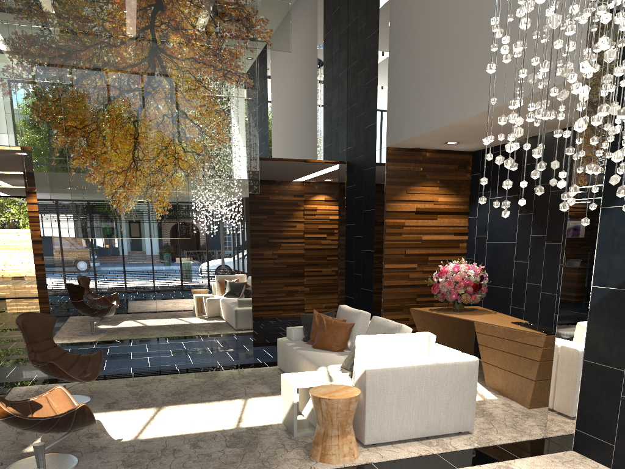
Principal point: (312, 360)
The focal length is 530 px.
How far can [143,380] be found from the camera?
6264mm

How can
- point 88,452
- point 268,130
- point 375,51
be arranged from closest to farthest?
point 88,452
point 375,51
point 268,130

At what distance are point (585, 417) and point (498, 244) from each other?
3.40 meters

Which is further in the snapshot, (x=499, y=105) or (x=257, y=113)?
(x=257, y=113)

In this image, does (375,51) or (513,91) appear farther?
(375,51)

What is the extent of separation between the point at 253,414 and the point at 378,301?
3.04 m

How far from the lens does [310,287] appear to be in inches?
447

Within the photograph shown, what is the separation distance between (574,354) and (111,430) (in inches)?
154

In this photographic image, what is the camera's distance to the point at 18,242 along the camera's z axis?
48.7 feet

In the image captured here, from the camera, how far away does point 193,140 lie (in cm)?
645

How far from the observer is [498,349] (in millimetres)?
5658

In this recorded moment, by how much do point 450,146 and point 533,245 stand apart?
1.73 m

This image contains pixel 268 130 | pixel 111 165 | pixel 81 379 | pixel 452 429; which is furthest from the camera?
pixel 268 130

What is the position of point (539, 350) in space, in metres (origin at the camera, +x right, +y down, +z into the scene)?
(2.22, -0.11, 5.13)

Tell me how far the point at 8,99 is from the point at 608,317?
20.8 feet

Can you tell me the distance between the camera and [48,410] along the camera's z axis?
13.2 ft

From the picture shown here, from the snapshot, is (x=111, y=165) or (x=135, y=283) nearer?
(x=111, y=165)

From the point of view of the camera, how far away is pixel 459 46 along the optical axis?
518cm

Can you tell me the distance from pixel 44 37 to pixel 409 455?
5882 millimetres

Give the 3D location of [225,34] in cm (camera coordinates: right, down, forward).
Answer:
(-104, -392, 632)

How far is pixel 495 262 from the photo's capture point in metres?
6.89

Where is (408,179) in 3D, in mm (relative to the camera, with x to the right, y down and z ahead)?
(1274, -2401, 6977)

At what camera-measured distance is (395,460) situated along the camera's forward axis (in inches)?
158
